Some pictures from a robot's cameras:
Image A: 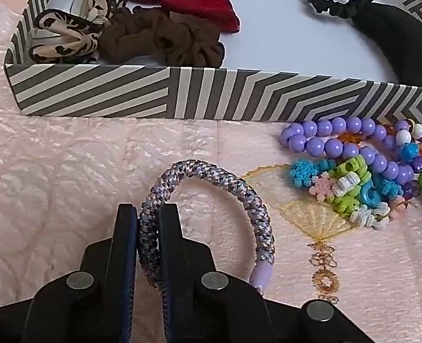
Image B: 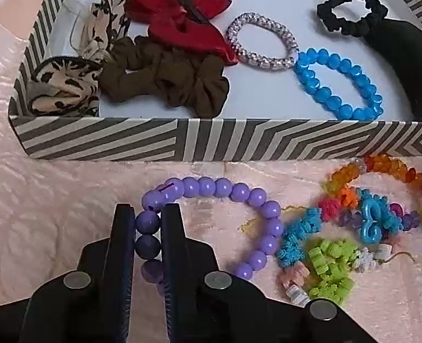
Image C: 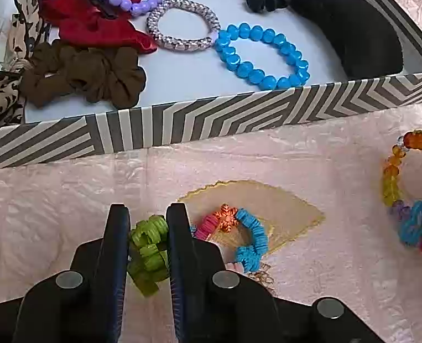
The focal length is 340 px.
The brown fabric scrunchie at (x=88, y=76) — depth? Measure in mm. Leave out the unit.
170
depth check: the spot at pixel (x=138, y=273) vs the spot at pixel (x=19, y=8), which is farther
spot at pixel (x=19, y=8)
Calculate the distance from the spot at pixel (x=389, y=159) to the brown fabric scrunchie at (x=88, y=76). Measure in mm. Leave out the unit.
179
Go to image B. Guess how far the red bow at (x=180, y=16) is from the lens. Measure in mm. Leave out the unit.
198
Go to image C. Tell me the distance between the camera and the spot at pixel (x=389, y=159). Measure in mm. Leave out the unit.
182
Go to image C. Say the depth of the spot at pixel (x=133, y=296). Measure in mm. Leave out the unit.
137
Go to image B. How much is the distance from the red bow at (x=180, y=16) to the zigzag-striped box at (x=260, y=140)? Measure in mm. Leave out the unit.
100
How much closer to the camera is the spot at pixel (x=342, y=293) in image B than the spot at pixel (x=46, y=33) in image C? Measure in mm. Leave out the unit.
64
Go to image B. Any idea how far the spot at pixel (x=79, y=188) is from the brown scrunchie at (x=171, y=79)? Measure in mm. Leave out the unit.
73
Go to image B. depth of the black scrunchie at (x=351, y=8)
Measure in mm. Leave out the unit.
281
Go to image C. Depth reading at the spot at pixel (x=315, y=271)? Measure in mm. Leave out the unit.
154
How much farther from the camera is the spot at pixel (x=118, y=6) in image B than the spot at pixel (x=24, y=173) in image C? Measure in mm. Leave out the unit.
30
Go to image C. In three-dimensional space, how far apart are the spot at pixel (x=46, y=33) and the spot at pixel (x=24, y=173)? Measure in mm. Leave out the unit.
110
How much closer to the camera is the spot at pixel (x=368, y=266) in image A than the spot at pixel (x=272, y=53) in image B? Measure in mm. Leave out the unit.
87
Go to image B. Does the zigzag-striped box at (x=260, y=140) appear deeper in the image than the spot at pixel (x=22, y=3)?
nope
